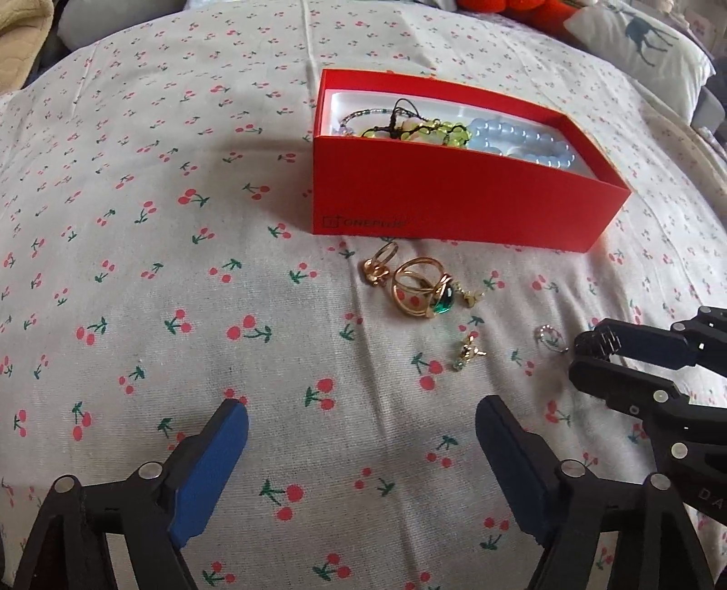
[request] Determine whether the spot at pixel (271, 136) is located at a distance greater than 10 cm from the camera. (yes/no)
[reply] yes
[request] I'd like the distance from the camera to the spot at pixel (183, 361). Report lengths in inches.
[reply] 4.9 in
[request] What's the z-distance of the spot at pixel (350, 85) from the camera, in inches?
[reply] 6.9 in
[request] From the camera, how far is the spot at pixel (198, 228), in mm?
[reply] 154 mm
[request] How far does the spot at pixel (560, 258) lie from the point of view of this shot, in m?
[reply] 0.180 m
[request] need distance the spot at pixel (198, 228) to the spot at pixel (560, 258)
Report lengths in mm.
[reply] 211 mm
